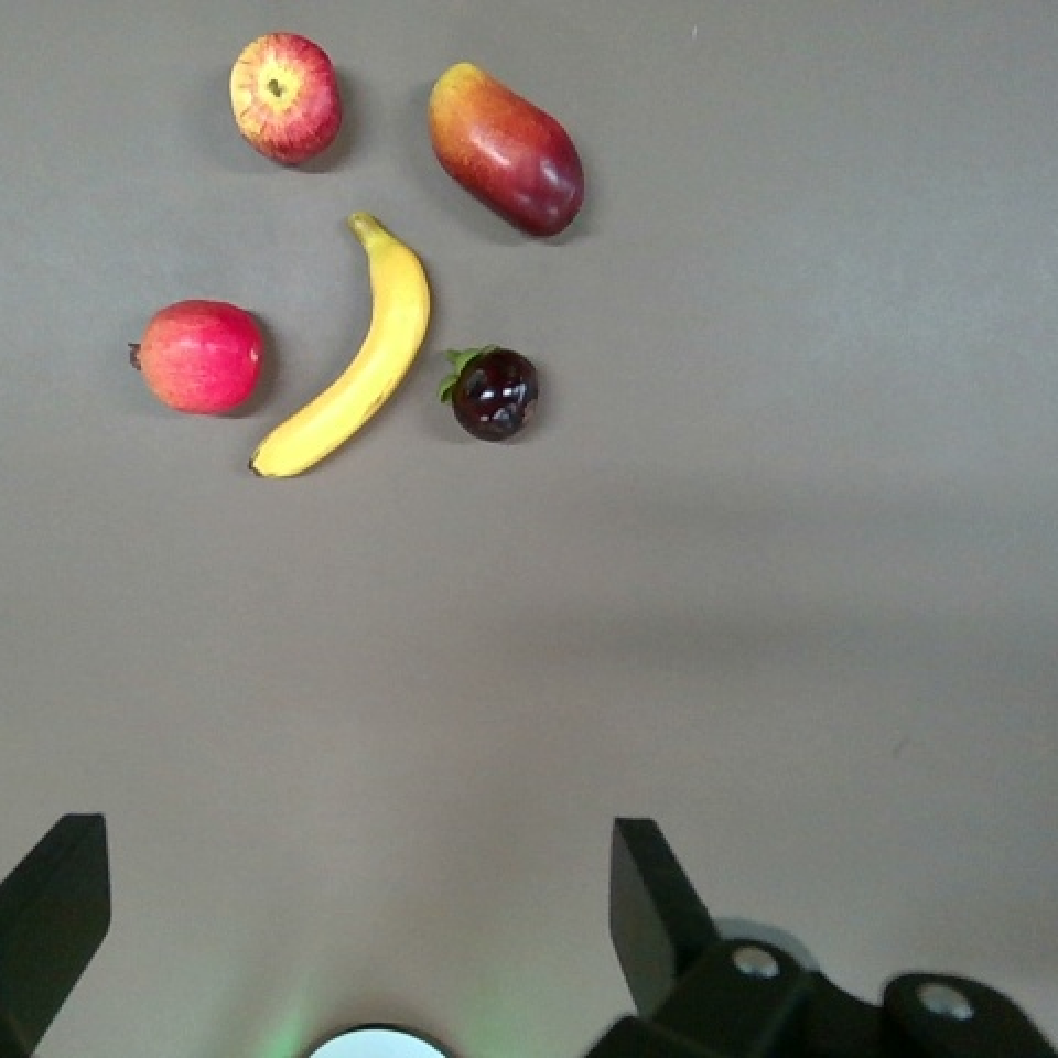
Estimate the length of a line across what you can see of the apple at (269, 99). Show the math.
Physical size ≈ 6.7 cm
Opposite edges: (230, 99), (340, 99)
Size in the image = 340 - 230 = 110 px
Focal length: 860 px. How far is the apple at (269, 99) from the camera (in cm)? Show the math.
Distance = focal length × physical size / size in the image = 860 × 6.7 / 110 = 52.4 cm
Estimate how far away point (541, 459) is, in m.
0.611
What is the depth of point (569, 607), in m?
0.630
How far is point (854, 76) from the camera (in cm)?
55.3
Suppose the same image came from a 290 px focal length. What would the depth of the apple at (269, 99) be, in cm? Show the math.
Distance = focal length × physical size / size in the image = 290 × 6.7 / 110 = 17.7 cm
